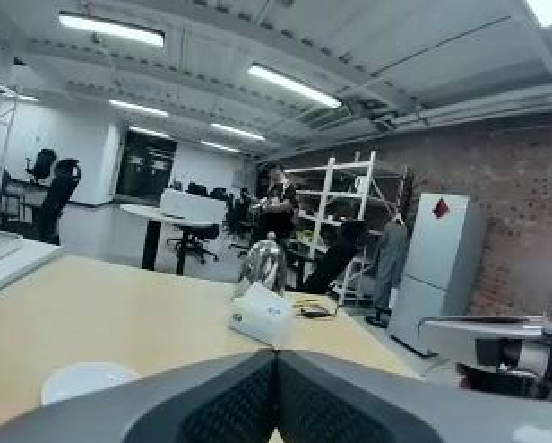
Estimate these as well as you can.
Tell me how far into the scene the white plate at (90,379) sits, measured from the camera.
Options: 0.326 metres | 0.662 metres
0.326 metres
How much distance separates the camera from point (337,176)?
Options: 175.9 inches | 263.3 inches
175.9 inches
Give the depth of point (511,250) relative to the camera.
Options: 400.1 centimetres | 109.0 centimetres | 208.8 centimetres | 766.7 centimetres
208.8 centimetres
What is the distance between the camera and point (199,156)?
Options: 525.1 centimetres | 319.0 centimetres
525.1 centimetres
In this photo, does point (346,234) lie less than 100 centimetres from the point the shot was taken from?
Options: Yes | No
No
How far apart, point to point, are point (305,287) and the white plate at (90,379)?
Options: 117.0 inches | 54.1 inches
54.1 inches
